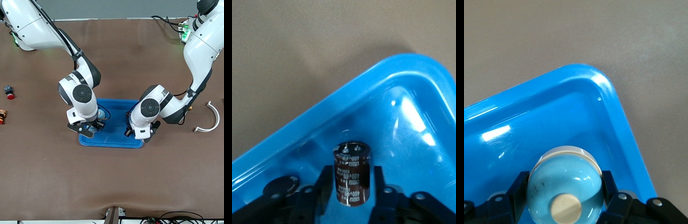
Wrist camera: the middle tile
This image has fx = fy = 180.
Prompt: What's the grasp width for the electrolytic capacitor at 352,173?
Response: 2.8 cm

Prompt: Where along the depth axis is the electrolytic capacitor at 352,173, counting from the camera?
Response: 13.6 cm

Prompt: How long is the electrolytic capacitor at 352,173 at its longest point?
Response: 5.1 cm

